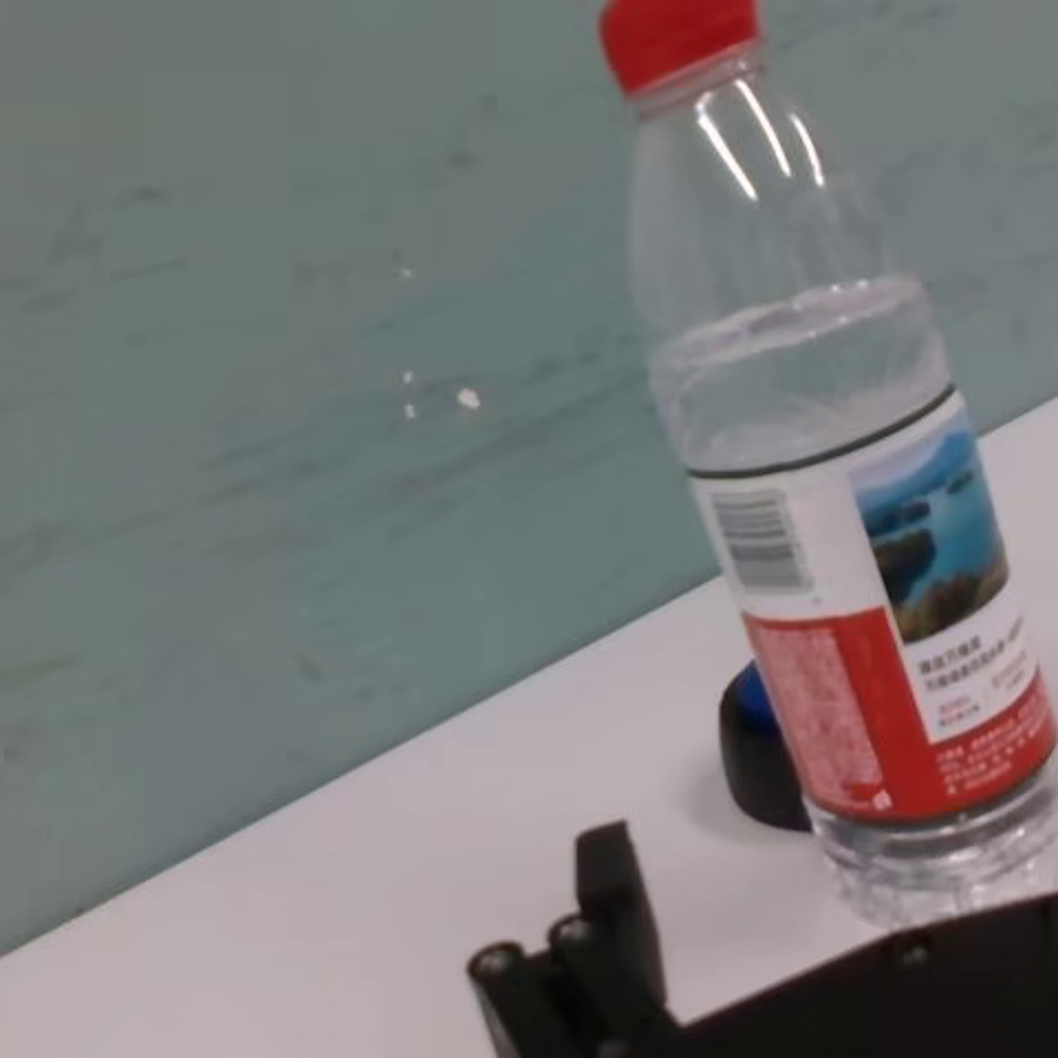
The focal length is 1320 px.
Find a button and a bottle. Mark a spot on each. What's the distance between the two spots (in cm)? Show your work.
Button: at (750, 739), depth: about 39.7 cm
Bottle: at (849, 463), depth: about 27.8 cm
Difference across the image: about 7.5 cm
Depth difference = 39.7 - 27.8 = 11.9 cm
Total distance = sqrt(difference across the image^2 + depth difference^2) = sqrt(7.5^2 + 11.9^2) = 14.1 cm
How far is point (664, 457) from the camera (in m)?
0.61
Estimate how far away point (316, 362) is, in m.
0.53
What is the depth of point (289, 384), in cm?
53.0
